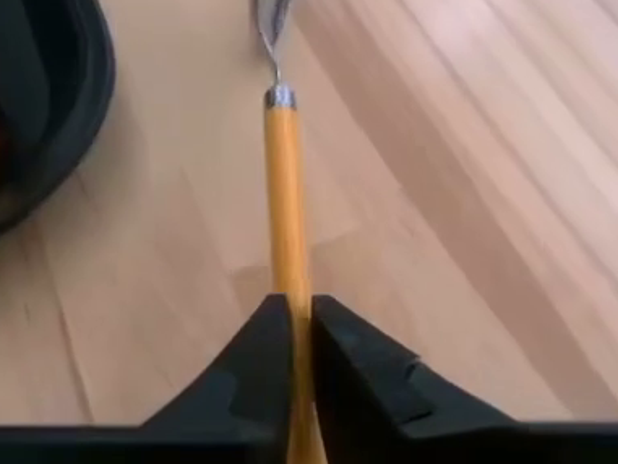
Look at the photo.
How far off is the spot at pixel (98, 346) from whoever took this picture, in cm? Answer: around 13 centimeters
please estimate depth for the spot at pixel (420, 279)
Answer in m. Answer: around 0.17 meters
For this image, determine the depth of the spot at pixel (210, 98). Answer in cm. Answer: around 18 centimeters
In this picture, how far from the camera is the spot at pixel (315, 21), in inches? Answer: around 8 inches
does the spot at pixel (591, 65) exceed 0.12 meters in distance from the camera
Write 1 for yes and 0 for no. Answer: 1
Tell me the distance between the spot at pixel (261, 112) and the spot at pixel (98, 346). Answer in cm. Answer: around 9 centimeters
